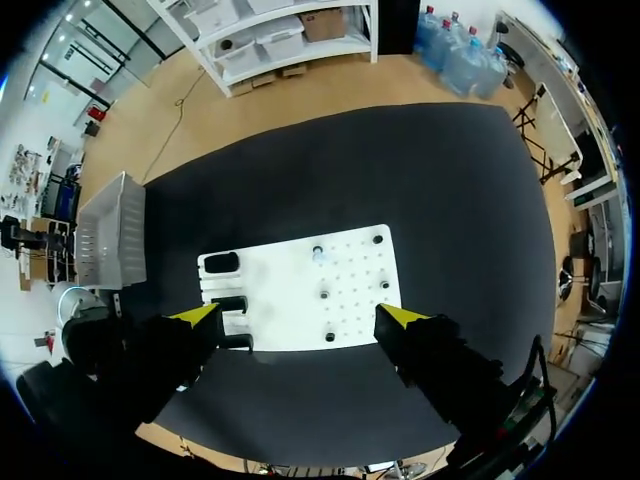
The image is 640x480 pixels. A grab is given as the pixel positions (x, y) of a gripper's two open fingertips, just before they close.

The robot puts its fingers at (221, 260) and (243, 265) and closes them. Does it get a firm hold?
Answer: No

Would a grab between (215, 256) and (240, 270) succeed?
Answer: No

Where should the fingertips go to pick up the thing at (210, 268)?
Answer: [[225, 247], [229, 279]]

